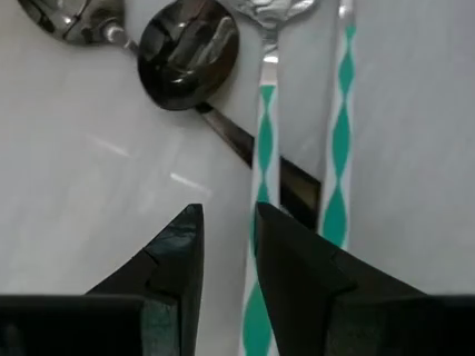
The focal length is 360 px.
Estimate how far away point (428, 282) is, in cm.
12.9
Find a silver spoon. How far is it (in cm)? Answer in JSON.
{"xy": [190, 35], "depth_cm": 13.5}
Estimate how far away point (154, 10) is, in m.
0.15
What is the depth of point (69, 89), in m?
0.16
